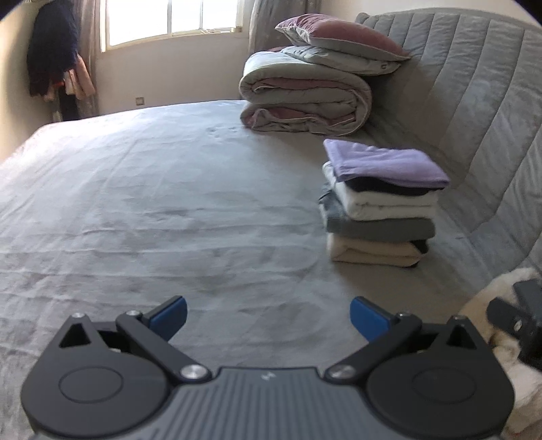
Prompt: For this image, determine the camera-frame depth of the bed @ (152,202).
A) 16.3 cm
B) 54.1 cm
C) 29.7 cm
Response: B) 54.1 cm

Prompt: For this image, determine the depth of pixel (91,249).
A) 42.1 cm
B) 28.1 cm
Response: A) 42.1 cm

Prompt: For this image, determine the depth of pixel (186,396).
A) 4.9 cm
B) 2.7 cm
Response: A) 4.9 cm

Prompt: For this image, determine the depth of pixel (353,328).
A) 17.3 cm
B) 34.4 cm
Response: B) 34.4 cm

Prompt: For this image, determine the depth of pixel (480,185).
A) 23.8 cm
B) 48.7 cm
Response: B) 48.7 cm

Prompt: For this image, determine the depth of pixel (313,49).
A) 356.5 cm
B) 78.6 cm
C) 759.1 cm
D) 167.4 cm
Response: B) 78.6 cm

